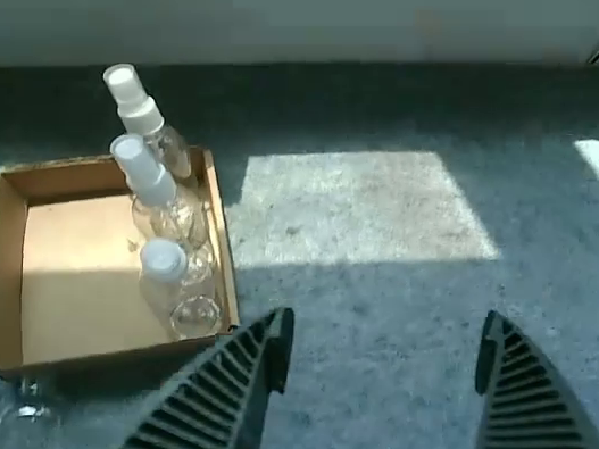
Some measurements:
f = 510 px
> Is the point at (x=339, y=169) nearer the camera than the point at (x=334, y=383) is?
no
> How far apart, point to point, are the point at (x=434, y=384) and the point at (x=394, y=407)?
They're about 0.034 metres apart.
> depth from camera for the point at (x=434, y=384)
0.357 metres.
